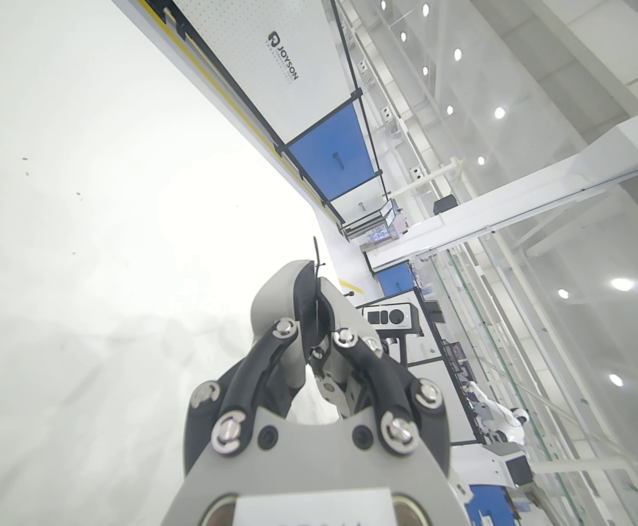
How far off is pixel (508, 167) from whoever took this picture?
4.08 m
Quick check: how far is pixel (102, 460) from pixel (445, 109)?
6.80 m
How far away does pixel (169, 212) sit from the point where this was shot?
0.24 m
Where along the depth axis is pixel (410, 280), counting from the camera?
4.53 m
Is the separation between pixel (445, 109) and the camera under 2 m?
No
